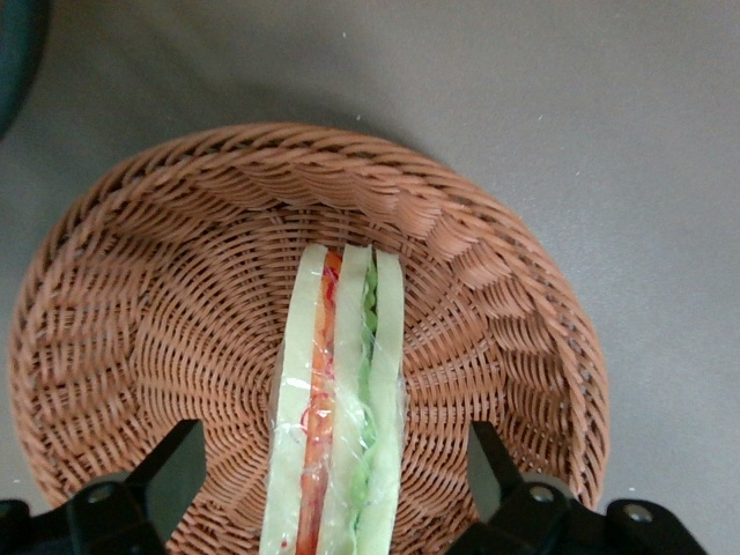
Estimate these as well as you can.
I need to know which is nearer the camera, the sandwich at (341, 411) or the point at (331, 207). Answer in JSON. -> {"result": "sandwich at (341, 411)"}
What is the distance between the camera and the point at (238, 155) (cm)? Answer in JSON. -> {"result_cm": 18.0}
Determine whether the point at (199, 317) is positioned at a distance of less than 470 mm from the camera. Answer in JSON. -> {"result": true}
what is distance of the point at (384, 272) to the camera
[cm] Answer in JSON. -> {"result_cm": 20.5}
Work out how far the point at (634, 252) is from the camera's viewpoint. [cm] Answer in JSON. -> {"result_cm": 23.0}
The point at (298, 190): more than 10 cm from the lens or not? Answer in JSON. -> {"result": true}
